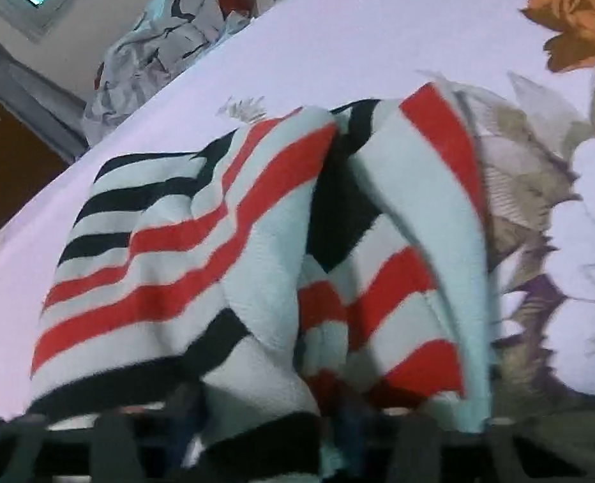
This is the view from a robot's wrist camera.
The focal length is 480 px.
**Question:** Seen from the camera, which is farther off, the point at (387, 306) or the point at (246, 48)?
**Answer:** The point at (246, 48) is further away.

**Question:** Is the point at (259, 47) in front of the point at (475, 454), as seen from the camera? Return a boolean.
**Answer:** false

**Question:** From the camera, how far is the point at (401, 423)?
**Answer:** 8.9 centimetres, roughly.

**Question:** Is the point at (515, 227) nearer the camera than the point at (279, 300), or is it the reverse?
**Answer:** That's the point at (279, 300).

